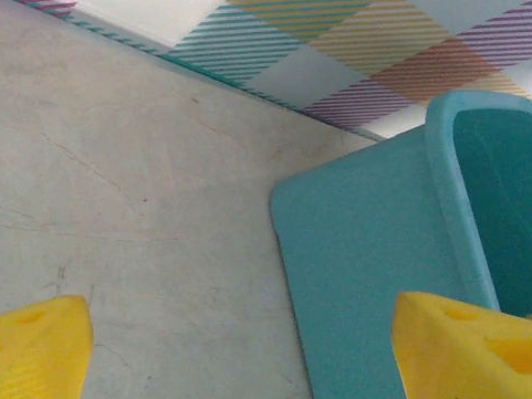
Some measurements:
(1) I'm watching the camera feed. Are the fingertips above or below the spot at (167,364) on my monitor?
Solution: above
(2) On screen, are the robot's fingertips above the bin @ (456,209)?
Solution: no
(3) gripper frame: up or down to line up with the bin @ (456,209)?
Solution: down
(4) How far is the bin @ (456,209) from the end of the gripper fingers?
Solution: 202 millimeters
